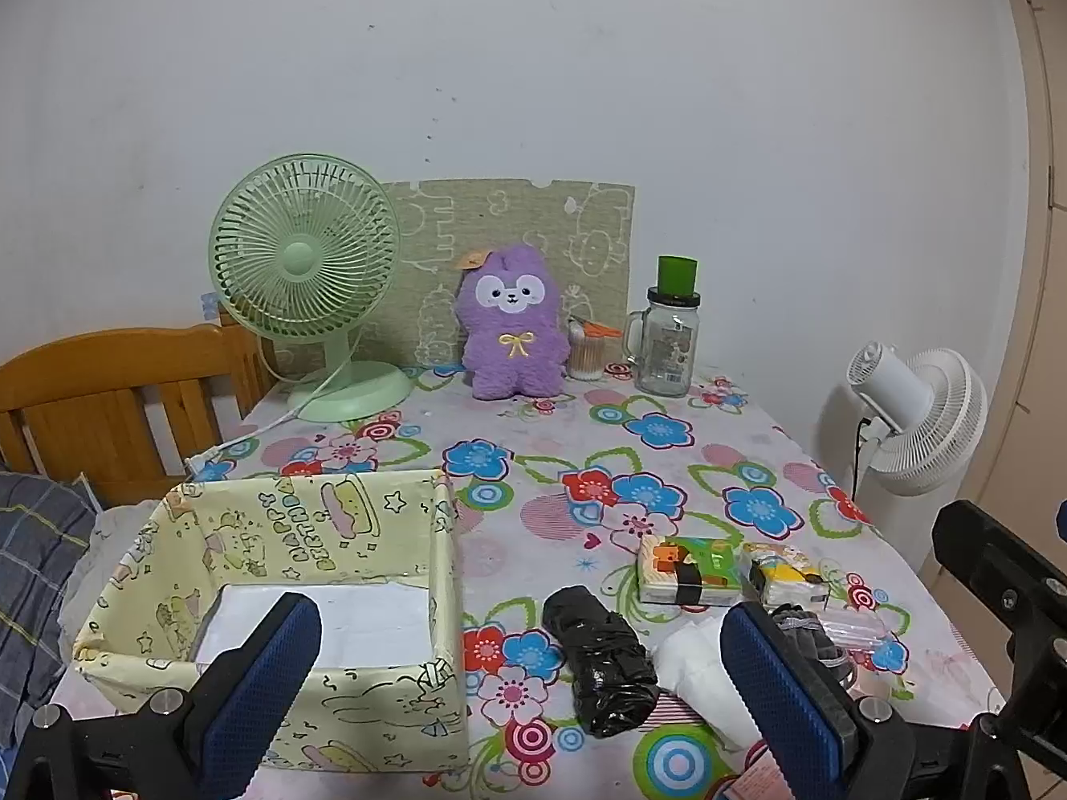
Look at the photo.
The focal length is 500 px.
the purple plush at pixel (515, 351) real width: 12 centimetres
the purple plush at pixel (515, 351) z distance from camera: 62 centimetres
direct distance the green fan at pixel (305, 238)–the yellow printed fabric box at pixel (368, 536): 32 centimetres
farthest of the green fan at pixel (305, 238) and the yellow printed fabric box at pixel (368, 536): The green fan
